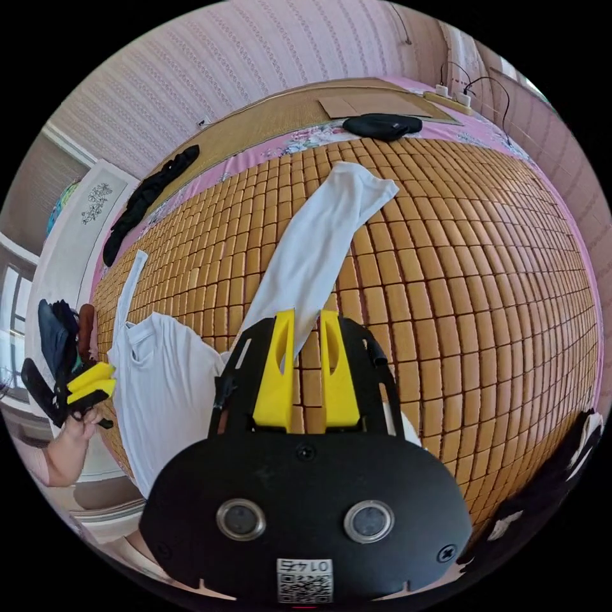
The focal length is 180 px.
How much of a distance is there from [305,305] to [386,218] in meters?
0.147

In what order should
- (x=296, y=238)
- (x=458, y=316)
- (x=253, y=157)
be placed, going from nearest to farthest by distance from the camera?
1. (x=458, y=316)
2. (x=296, y=238)
3. (x=253, y=157)

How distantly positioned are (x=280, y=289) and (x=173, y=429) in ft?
0.954

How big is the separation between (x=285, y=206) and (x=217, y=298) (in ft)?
0.549

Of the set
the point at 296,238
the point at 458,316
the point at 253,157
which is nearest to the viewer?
the point at 458,316

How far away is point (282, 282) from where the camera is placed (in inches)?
7.80

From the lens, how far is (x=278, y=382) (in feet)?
0.235

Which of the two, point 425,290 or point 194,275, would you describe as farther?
point 194,275

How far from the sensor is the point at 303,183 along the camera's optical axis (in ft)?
0.796

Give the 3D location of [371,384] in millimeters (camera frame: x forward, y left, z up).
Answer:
(69, -27, -30)

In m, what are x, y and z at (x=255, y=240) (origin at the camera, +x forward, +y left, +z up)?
(0.240, 0.073, 0.104)

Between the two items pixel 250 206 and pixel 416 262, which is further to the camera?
pixel 250 206

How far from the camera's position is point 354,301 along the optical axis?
18.3cm

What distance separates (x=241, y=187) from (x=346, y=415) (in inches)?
15.34

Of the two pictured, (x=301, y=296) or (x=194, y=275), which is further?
(x=194, y=275)

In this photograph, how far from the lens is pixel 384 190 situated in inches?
7.48

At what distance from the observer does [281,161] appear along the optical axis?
0.276 meters

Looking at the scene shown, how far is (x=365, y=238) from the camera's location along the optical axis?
0.193m

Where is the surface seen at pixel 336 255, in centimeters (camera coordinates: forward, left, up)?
(19.0, -3.3, 6.3)

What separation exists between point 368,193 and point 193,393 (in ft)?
1.178

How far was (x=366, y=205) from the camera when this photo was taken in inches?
7.68

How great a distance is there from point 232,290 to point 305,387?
6.14 inches

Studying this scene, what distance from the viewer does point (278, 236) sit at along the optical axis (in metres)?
0.229
